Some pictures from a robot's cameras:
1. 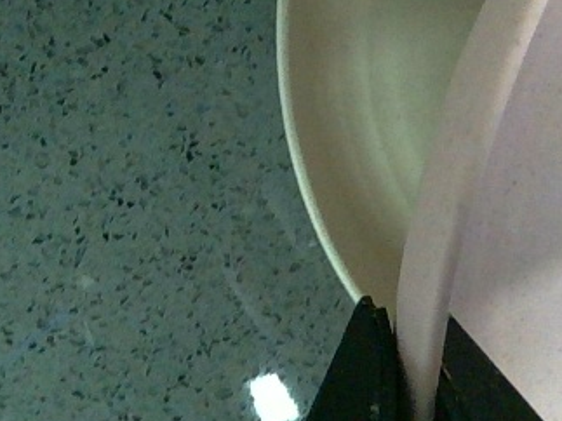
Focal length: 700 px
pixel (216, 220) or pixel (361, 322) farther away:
pixel (216, 220)
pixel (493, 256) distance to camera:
11 centimeters
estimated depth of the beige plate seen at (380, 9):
18 centimeters
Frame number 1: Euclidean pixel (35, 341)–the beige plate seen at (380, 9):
12 centimeters
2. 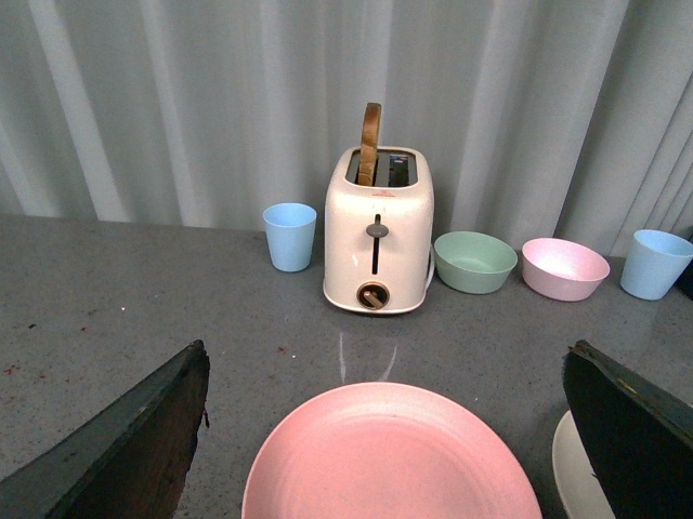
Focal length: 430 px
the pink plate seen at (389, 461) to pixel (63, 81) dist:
70 centimeters
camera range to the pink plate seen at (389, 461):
39 centimeters
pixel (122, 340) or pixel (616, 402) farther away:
pixel (122, 340)
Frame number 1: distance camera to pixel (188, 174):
18 centimeters
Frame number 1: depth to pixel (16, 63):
17 centimeters
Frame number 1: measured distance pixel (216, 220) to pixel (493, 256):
9 centimeters
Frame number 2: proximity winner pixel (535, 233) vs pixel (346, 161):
pixel (346, 161)
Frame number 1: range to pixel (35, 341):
18 centimeters
